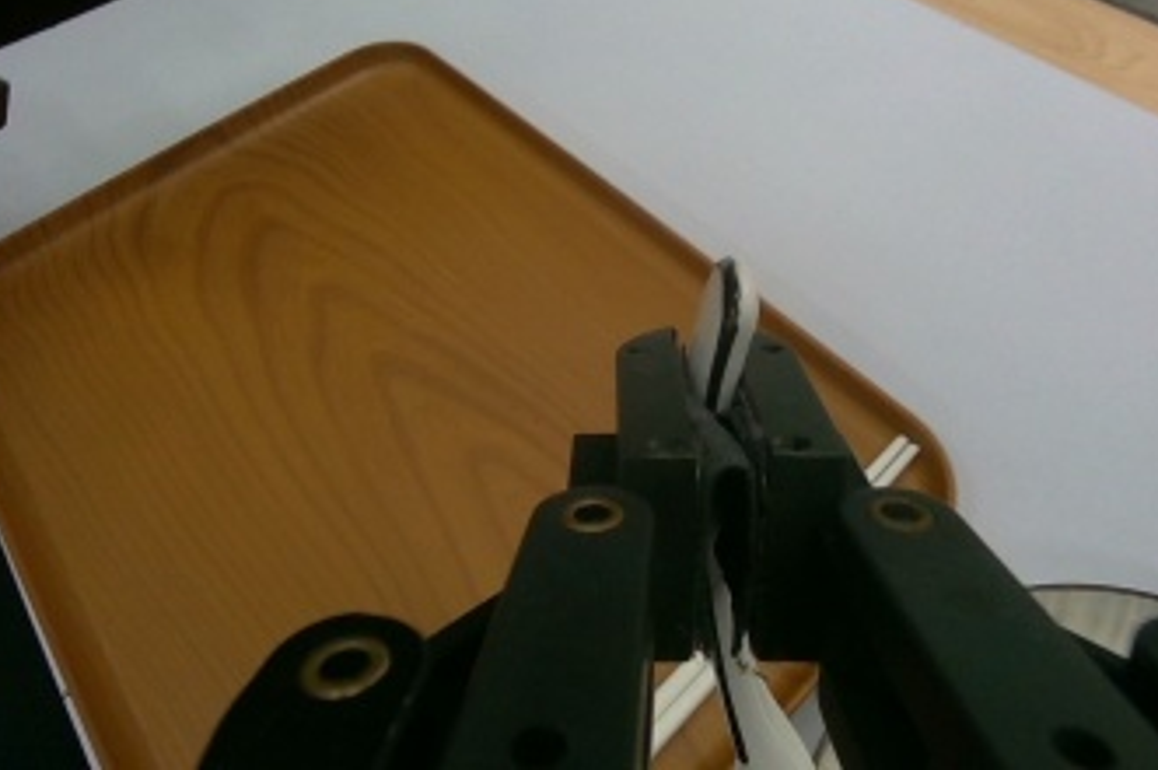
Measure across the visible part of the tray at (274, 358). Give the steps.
True size ≈ 27.0 cm
Edges: (10, 549), (633, 207)
Size in pixels = √((633 − 10)² + (549 − 207)²) = 711 px
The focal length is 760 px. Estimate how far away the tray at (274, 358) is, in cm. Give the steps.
Distance = focal length × true size / size in pixels = 760 × 27.0 / 711 = 28.9 cm
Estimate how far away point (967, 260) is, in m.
0.325
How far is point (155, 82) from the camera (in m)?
0.427
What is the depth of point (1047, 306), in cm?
31.0
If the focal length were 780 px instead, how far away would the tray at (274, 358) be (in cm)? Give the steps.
Distance = focal length × true size / size in pixels = 780 × 27.0 / 711 = 29.6 cm
